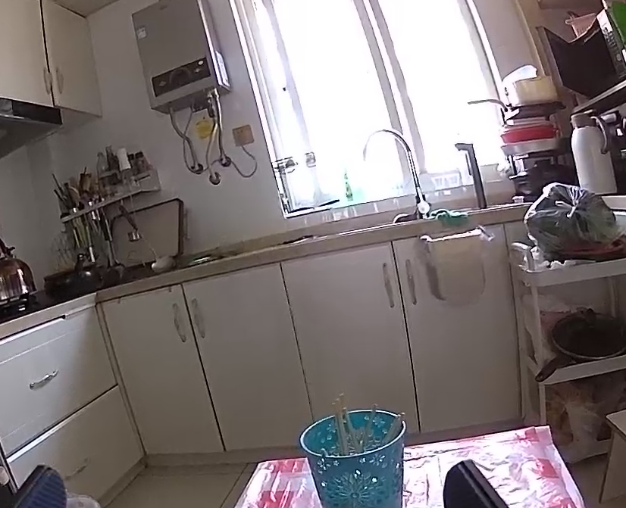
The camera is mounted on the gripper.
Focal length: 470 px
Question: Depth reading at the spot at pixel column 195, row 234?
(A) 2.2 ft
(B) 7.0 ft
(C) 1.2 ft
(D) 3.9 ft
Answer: B

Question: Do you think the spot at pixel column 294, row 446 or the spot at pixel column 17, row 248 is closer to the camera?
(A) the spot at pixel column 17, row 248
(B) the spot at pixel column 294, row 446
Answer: B

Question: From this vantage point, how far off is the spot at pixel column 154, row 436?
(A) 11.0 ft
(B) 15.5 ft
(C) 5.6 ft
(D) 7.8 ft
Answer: C

